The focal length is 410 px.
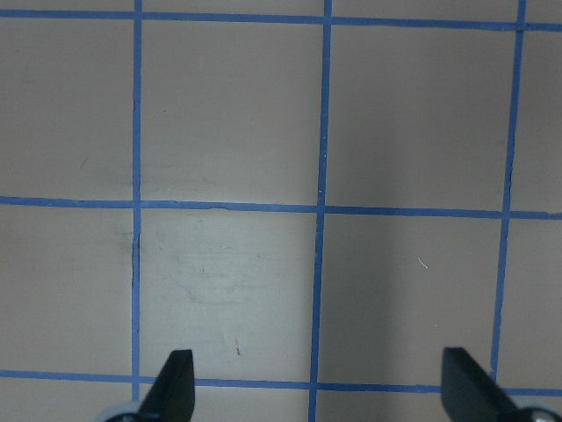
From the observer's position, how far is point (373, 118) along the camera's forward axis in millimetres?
522

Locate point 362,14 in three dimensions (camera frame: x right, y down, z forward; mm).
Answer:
(98, -247, 512)

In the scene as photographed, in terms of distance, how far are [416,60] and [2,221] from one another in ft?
1.902

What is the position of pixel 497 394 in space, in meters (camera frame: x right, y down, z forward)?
(0.059, 0.051, 0.113)

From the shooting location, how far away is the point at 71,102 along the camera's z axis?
524mm

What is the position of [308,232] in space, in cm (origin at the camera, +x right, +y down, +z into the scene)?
(3.1, 2.9, 53.3)

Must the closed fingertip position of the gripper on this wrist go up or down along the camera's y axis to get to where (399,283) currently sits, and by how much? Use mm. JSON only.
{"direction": "down", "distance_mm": 38}

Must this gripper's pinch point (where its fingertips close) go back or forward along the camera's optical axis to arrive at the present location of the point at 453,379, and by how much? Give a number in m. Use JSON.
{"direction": "back", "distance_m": 0.025}

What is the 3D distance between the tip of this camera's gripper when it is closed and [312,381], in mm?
424

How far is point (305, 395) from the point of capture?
0.549m

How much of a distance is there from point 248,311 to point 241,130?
0.239m

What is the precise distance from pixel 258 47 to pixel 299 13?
66mm

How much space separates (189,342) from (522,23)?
0.596 m

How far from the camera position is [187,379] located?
136 millimetres

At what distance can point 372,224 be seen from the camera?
532 millimetres

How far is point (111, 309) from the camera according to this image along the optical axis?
0.543 meters

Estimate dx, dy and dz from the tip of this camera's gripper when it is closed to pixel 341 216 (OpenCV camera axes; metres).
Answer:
(0.062, -0.050, 0.371)

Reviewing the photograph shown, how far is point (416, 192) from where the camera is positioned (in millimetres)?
528

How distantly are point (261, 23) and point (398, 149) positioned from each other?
0.237m

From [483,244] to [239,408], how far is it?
1.288ft

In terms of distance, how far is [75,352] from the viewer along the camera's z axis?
0.548 m

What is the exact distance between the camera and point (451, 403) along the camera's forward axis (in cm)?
13.7
